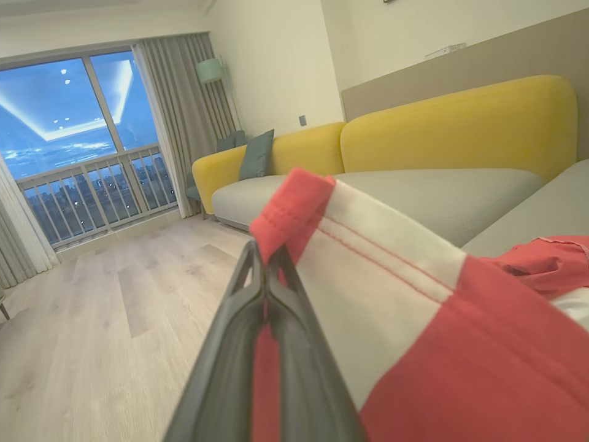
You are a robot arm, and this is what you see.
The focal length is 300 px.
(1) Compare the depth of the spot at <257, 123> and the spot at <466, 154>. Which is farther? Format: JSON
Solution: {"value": "spot at <257, 123>"}
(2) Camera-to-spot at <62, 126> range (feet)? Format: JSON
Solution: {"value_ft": 10.4}
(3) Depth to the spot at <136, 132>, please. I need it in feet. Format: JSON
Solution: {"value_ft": 12.0}
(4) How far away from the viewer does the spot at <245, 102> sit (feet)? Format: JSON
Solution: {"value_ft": 12.1}
